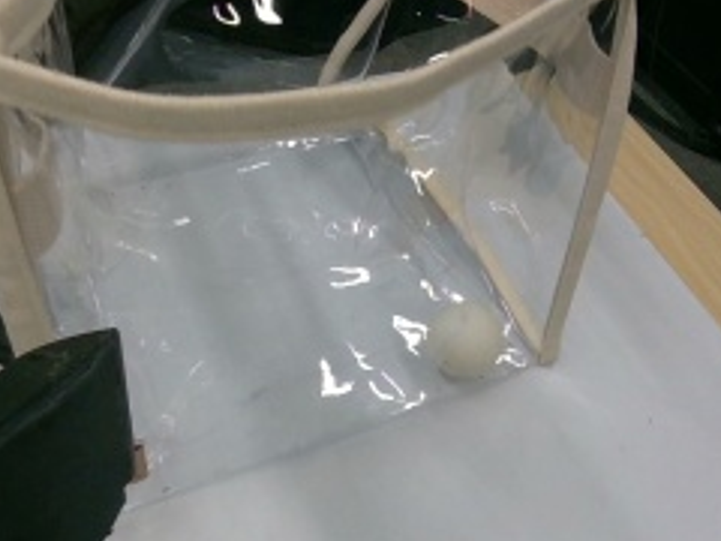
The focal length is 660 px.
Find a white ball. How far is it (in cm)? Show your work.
Location: (464, 338)
Edge pixels: (428, 339), (503, 339)
Apparent size = 503 - 428 = 75 px
Real size ≈ 4.0 cm
Depth = focal length · real size / apparent size = 660 · 4.0 / 75 = 35.2 cm
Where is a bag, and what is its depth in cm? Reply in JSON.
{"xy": [286, 208], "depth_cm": 40.8}
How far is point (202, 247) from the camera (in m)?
0.38
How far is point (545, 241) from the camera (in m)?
0.42
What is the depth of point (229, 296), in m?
0.36
